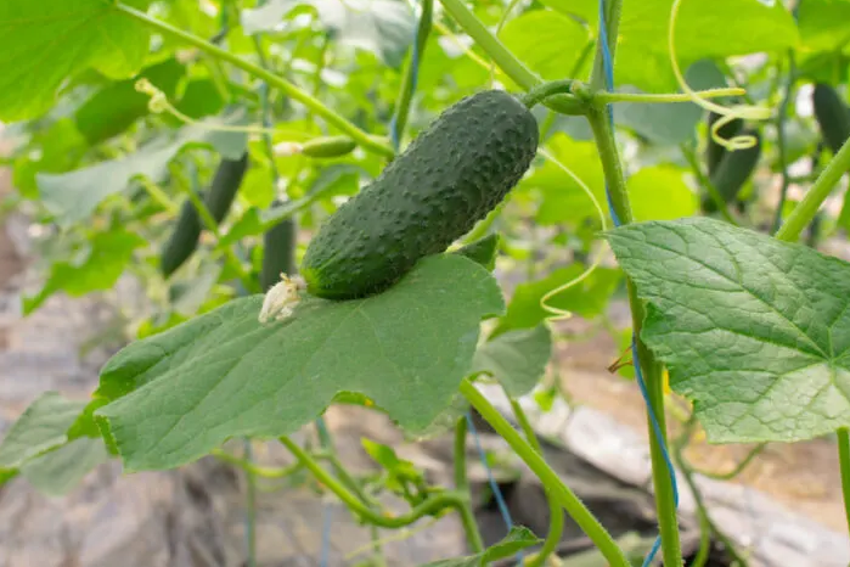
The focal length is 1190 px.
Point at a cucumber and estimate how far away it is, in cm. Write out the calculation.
Location: (425, 197)
Opposite edges: (309, 292), (527, 110)
Apparent size = √((527 − 309)² + (292 − 110)²) = 284 px
Real size ≈ 10.3 cm
Depth = focal length × real size ÷ apparent size = 1190 × 10.3 ÷ 284 = 43.2 cm
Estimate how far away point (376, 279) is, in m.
0.432
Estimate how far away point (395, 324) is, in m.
0.404
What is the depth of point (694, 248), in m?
0.411
